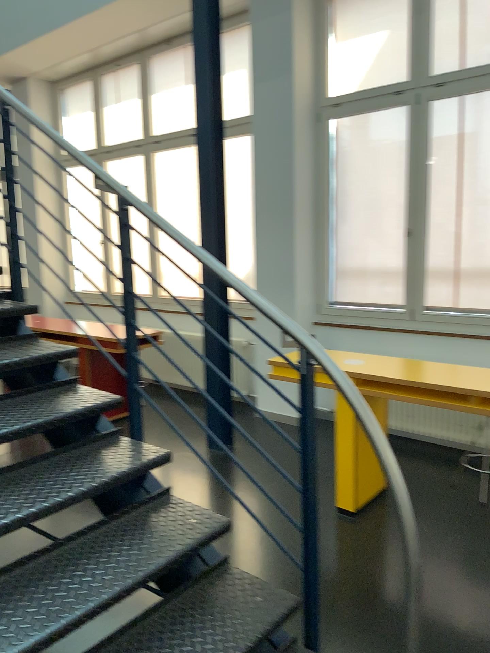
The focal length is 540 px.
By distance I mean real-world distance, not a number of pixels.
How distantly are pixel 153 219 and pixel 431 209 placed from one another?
3.04 meters

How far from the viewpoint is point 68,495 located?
1786mm

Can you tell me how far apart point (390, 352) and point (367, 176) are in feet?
4.98

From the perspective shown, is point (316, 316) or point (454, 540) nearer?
point (454, 540)

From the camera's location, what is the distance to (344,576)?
8.69ft

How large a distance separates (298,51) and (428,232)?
1.82 meters

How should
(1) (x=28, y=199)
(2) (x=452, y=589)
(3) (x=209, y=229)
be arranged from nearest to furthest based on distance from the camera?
(2) (x=452, y=589) → (1) (x=28, y=199) → (3) (x=209, y=229)

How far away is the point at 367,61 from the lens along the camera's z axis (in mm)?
4504

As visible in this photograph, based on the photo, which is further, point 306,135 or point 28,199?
point 306,135

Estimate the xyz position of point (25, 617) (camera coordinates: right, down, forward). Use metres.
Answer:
(-0.57, 0.77, 1.41)

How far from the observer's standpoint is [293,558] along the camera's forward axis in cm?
283

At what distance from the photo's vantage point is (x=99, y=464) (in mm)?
1955

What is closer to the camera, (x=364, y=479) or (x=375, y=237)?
(x=364, y=479)

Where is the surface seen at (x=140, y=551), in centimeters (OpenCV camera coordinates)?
(-32, 72, 169)

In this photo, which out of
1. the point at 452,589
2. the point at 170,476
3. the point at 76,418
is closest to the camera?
the point at 76,418

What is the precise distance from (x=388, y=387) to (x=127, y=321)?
5.27 ft

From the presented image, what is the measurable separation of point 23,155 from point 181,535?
6.62 ft

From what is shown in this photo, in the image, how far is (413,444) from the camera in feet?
14.2

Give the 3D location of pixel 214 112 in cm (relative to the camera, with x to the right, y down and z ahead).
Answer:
(-22, -154, 405)

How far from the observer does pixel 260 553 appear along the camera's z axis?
281 cm

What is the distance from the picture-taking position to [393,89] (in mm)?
4340

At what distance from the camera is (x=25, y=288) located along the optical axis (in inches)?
110

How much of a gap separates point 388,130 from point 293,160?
0.81m
